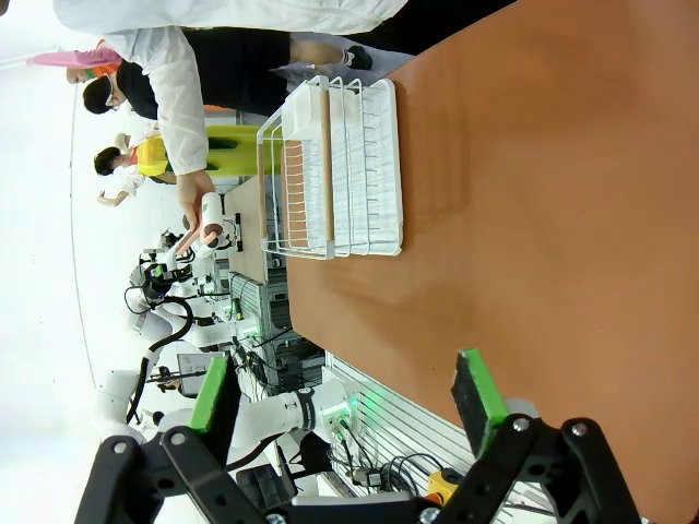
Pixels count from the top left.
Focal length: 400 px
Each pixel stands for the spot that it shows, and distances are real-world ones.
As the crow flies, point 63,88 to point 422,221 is 441.5 cm.
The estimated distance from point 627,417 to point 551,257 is 20.1 cm.
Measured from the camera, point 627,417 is 32.0 cm away.
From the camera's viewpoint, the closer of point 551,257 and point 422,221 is point 551,257.
